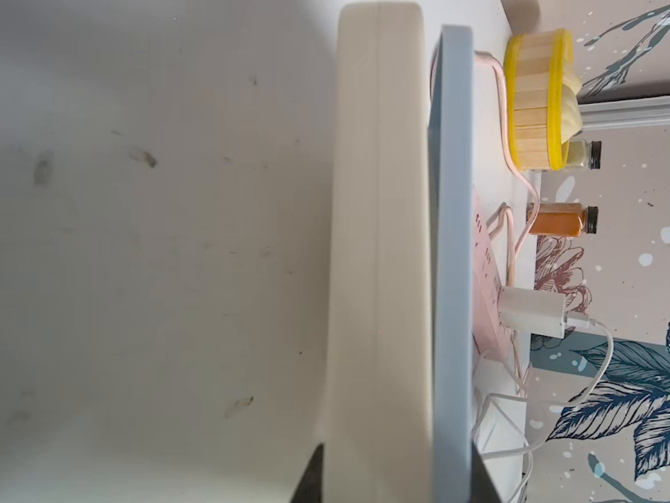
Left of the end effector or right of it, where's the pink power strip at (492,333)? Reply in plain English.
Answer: Horizontally, the pink power strip at (492,333) is offset from the gripper to the right.
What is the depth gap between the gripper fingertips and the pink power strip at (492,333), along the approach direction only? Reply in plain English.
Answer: In the gripper's forward direction, the gap from the tips to the pink power strip at (492,333) measures 9.4 inches.
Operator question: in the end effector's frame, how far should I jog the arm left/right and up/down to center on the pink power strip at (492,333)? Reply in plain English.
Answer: The sideways and vertical offset from the gripper's axis to the pink power strip at (492,333) is 4.2 inches right and 6.3 inches down.
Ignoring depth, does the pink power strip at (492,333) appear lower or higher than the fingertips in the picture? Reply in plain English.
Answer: The pink power strip at (492,333) is higher in the picture.
